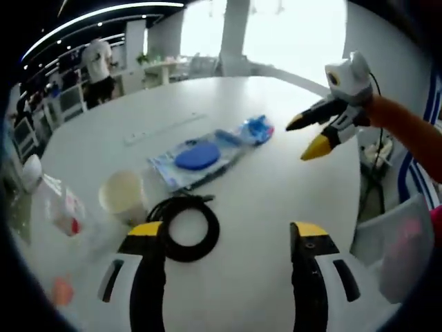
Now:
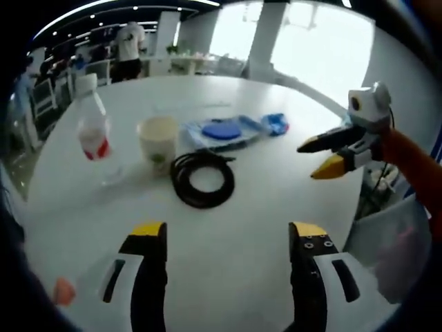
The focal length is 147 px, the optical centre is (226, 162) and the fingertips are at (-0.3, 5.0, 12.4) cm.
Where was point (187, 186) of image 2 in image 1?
[168, 240]
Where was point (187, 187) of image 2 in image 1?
[169, 242]
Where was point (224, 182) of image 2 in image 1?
[207, 228]
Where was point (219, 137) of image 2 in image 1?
[195, 167]
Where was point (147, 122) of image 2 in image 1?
[109, 183]
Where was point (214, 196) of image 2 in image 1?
[199, 247]
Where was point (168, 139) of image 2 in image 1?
[133, 203]
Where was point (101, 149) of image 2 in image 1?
[74, 227]
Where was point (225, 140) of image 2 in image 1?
[202, 169]
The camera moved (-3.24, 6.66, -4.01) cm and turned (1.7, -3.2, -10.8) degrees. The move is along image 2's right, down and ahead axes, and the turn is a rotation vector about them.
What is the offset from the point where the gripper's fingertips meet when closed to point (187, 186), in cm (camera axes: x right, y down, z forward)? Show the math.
Same point in image 1: (168, 240)
Lens distortion: too large to triangulate
Depth by eye: about 22.1 cm
Right of the camera: about -6.2 cm
Down from the camera: about 3.6 cm
Offset = (right, down, depth) - fingertips = (-6.2, 3.6, 22.1) - (-0.3, 5.0, 12.4) = (-5.9, -1.4, 9.7) cm
Between the fingers? no
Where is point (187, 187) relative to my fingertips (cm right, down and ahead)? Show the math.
Same point in image 1: (169, 242)
Lens distortion: too large to triangulate
Depth by eye: about 21.8 cm
Right of the camera: about -6.0 cm
Down from the camera: about 3.8 cm
Offset = (right, down, depth) - fingertips = (-6.0, 3.8, 21.8) - (-0.3, 5.0, 12.4) = (-5.7, -1.2, 9.4) cm
Between the fingers? no
